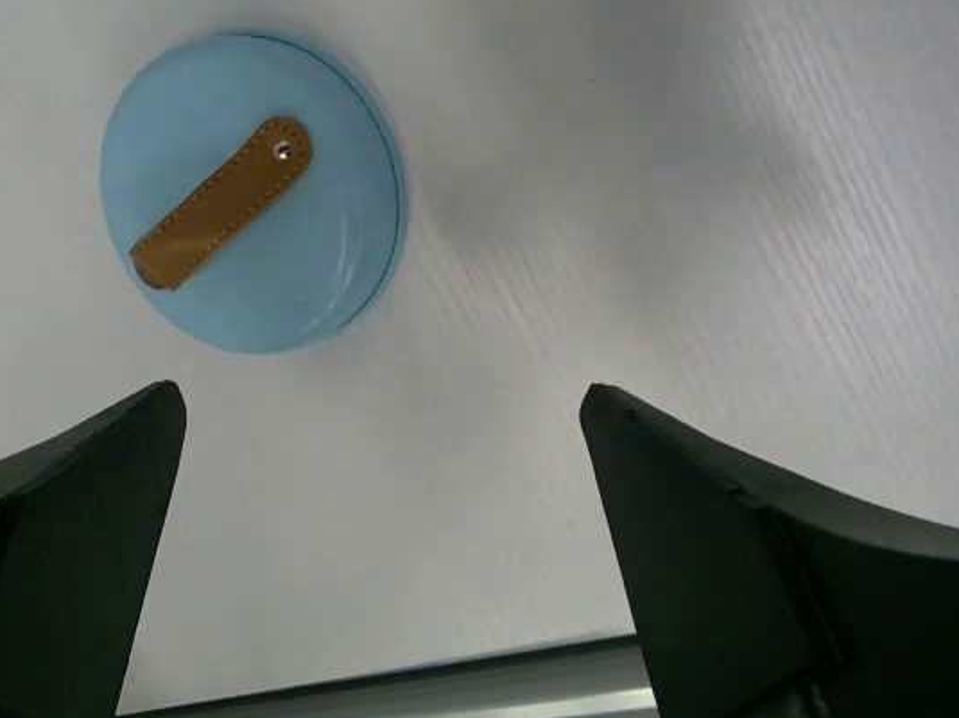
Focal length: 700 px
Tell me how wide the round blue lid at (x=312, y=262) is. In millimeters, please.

101 mm

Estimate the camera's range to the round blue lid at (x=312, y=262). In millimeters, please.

220 mm

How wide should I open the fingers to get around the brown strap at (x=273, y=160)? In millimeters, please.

17 mm

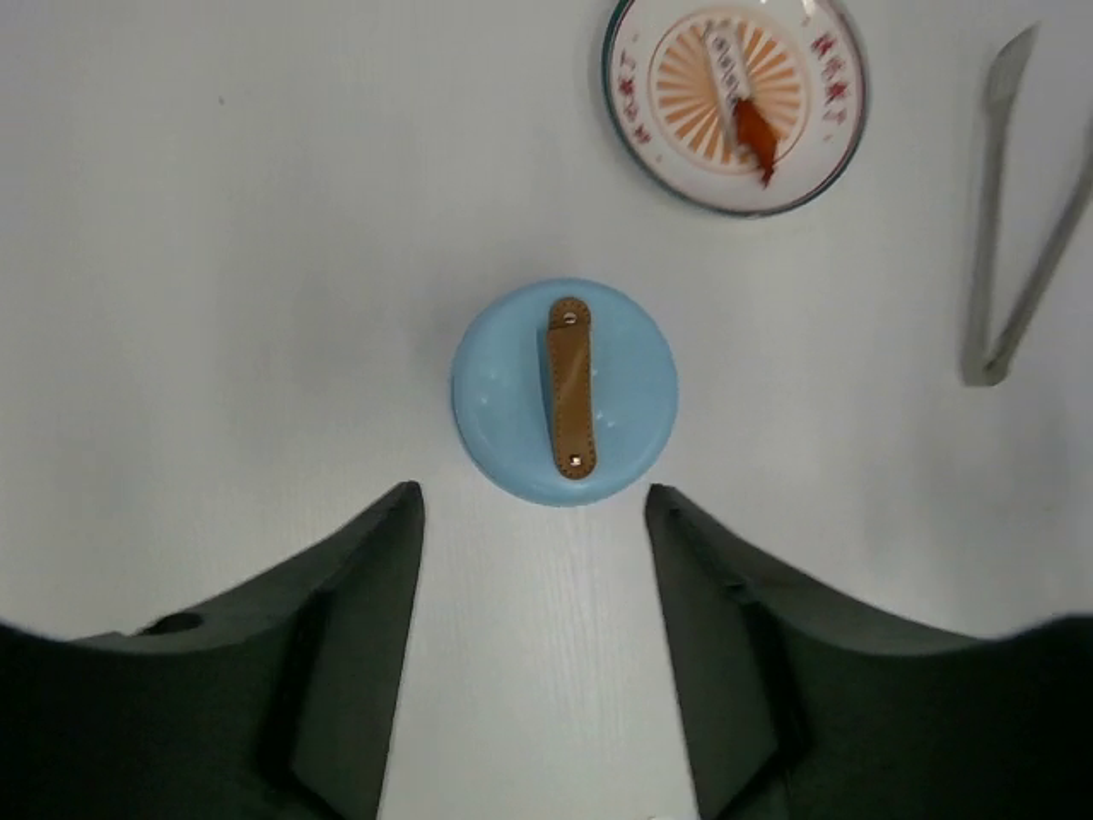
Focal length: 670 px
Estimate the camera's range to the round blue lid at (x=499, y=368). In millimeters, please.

296 mm

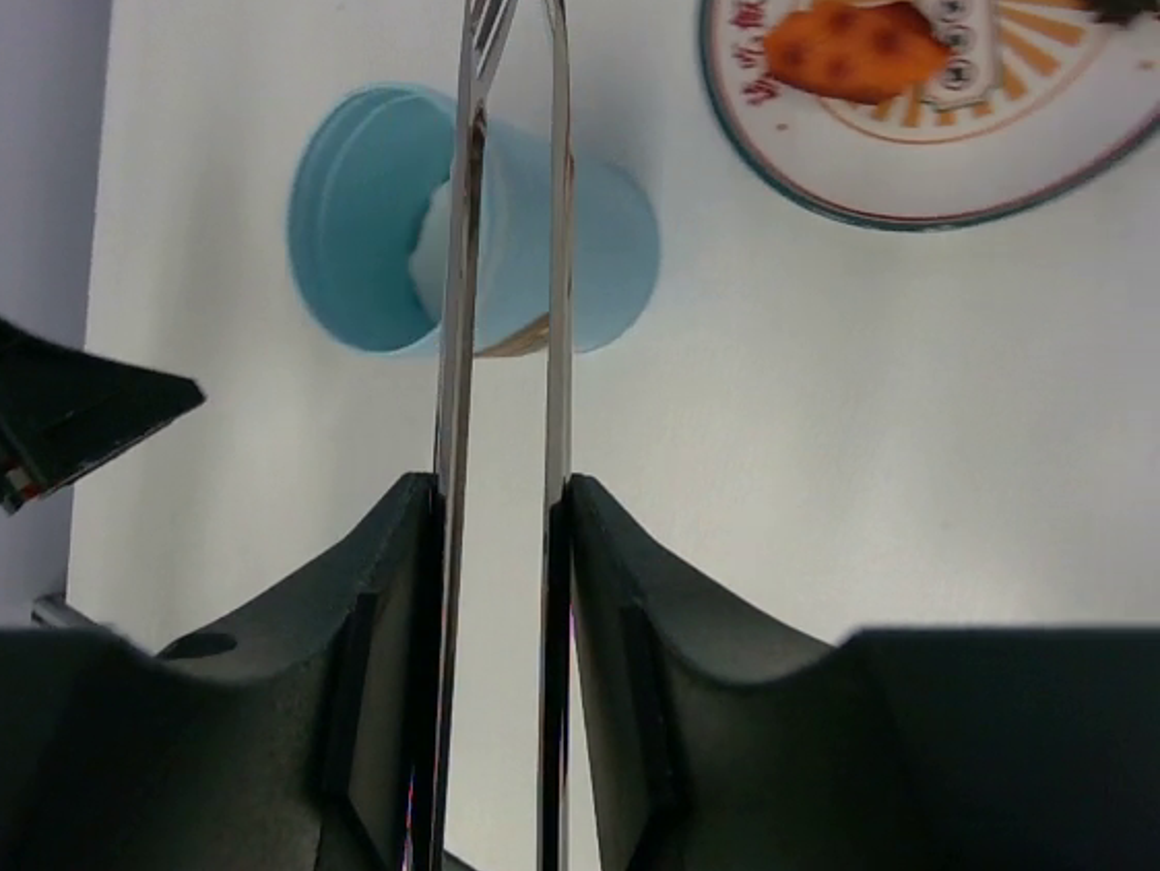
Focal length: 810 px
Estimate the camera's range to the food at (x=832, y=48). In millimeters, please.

338 mm

